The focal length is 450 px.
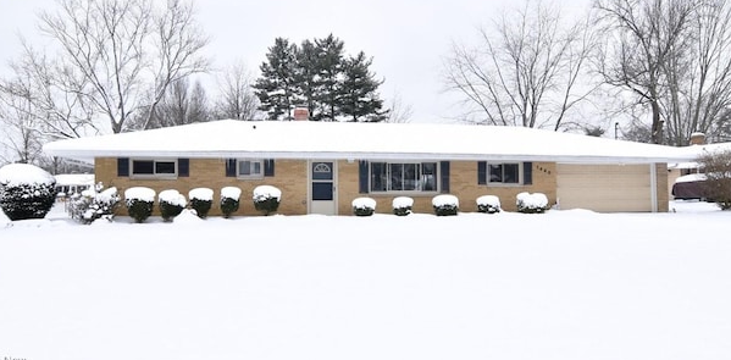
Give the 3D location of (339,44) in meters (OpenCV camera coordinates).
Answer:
(-2.04, -10.78, 35.78)

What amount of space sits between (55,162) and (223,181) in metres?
32.9

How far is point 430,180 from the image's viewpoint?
1716 cm

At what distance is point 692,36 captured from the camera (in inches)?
1149

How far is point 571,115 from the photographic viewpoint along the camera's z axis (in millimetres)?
32853

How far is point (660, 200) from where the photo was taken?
60.6 ft

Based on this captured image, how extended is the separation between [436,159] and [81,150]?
38.9 ft

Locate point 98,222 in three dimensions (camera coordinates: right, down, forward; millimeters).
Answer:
(-8044, 1286, 13531)

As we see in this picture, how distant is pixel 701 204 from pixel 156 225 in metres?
25.0

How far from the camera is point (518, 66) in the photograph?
32400 millimetres

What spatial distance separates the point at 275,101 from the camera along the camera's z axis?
35723 mm

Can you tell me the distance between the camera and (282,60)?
3621cm

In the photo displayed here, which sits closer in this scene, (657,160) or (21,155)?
(657,160)

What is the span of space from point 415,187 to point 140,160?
9857 mm

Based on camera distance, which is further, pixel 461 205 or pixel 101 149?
pixel 461 205

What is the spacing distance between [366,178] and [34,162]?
3952 cm

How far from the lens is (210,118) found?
3881cm

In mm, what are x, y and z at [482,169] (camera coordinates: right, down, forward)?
(4483, -420, 17224)

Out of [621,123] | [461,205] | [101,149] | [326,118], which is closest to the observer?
[101,149]

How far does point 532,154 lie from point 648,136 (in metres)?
31.1

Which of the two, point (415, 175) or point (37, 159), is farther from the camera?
point (37, 159)

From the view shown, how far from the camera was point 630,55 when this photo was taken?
29940mm

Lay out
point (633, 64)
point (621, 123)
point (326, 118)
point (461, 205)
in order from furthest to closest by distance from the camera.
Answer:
point (621, 123) > point (326, 118) > point (633, 64) > point (461, 205)
